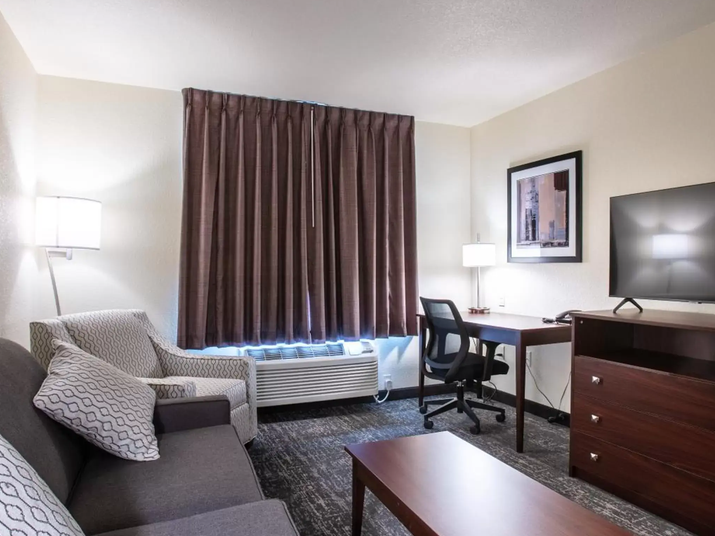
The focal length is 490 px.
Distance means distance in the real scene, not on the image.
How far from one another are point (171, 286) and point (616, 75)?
3.41 metres

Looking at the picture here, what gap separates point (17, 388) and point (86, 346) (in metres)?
0.97

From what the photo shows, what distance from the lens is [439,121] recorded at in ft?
14.4

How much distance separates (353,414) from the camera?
3.84 metres

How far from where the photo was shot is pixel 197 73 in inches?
130

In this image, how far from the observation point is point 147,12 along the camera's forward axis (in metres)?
2.47

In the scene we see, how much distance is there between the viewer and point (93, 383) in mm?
1844

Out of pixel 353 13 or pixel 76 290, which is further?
pixel 76 290

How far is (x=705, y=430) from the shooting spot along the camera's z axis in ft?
6.68

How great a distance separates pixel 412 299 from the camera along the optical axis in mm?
4194

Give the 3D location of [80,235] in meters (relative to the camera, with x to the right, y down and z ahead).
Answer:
(-1.66, -0.20, 3.00)

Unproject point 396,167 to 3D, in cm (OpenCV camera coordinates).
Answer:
(34, -87, 415)

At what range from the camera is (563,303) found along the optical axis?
139 inches

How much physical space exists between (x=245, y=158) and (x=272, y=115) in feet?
1.32

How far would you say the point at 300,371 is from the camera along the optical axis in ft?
12.5

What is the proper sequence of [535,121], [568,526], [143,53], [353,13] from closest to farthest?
[568,526] < [353,13] < [143,53] < [535,121]

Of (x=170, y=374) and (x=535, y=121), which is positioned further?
(x=535, y=121)

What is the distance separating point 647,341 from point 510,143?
198 centimetres

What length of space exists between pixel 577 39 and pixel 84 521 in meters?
3.12

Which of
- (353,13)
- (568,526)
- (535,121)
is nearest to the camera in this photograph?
(568,526)

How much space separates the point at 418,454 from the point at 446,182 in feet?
9.75

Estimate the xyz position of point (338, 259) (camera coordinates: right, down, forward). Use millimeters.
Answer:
(-152, -77, 4018)
